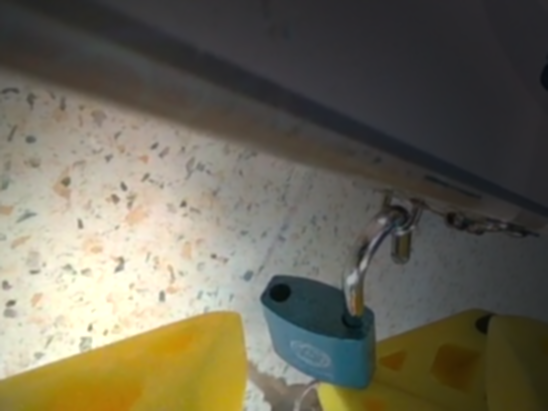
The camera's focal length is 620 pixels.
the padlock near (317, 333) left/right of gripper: left
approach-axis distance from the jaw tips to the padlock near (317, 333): 3 centimetres
